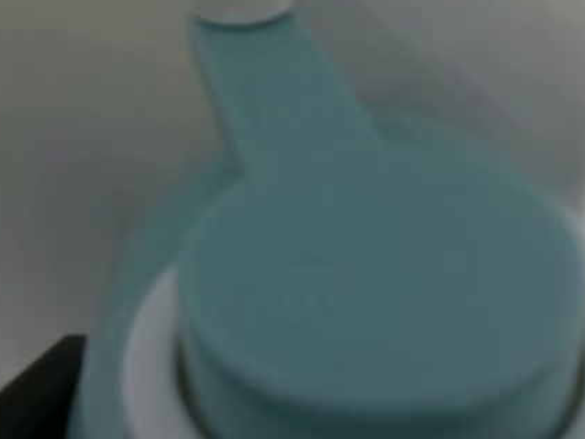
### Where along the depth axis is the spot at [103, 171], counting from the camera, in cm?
Relative to the camera, the spot at [103, 171] sits at a depth of 13.9 cm.

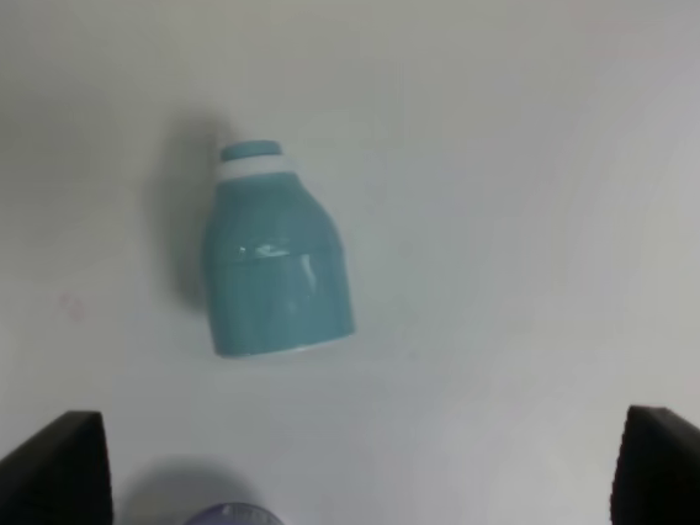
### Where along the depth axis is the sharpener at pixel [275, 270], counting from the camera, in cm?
Relative to the camera, the sharpener at pixel [275, 270] sits at a depth of 28.2 cm.

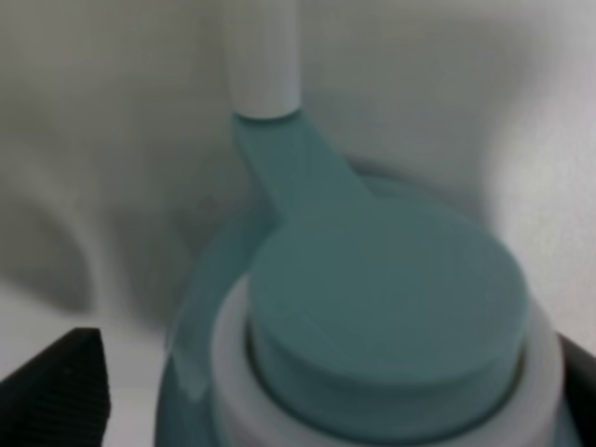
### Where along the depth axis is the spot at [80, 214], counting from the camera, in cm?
Relative to the camera, the spot at [80, 214] sits at a depth of 11.3 cm.

